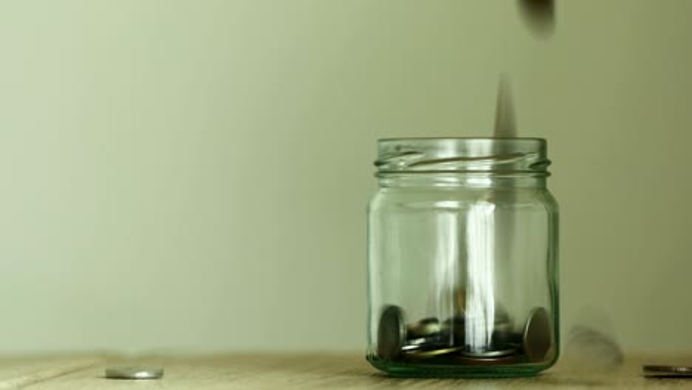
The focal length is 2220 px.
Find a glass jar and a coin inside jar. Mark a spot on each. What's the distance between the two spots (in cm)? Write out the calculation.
Glass jar: at (462, 259), depth: about 86.4 cm
Coin inside jar: at (485, 359), depth: about 84.5 cm
Difference across the image: about 3.9 cm
Depth difference = 86.4 - 84.5 = 1.9 cm
Straight-line distance = sqrt(difference across the image^2 + depth difference^2) = sqrt(3.9^2 + 1.9^2) = 4.3 cm
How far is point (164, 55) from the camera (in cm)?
111.9
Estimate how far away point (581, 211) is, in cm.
109.2
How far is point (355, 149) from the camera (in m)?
1.104
